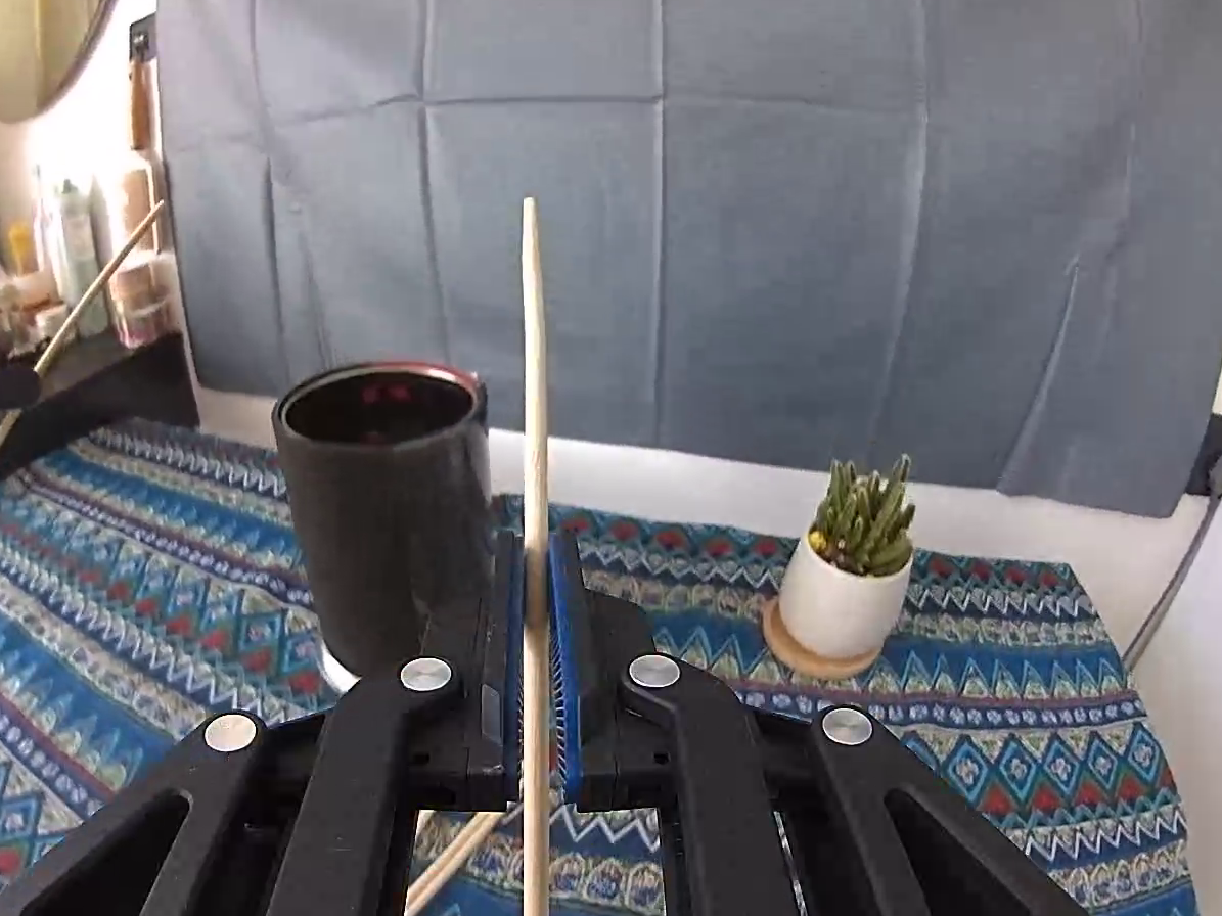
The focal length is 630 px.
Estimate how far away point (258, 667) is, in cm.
33.3
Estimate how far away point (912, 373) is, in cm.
44.8
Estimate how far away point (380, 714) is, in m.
0.070
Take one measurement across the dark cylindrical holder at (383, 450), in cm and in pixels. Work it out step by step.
True span ≈ 9.6 cm
Edges: (296, 534), (487, 493)
Span in pixels = √((487 - 296)² + (534 - 493)²) = 195 px
